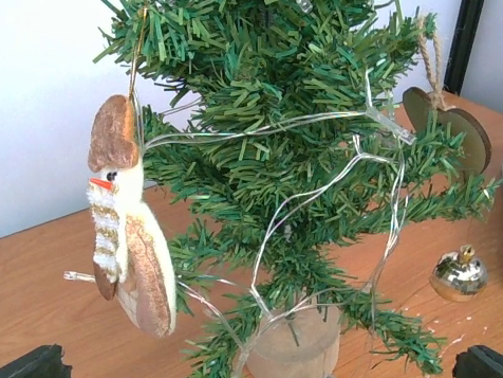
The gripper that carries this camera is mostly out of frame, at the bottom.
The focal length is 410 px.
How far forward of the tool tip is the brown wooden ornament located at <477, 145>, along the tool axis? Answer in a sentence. The brown wooden ornament located at <477, 145> is 15.4 centimeters ahead.
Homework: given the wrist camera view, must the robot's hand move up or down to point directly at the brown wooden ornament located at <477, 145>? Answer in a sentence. Go up to aim at the brown wooden ornament located at <477, 145>.
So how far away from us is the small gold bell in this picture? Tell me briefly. Looks like 29.2 centimeters.
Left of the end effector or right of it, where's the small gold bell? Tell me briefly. Right for the small gold bell.
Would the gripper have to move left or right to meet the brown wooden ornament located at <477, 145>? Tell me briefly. Right, no doubt.
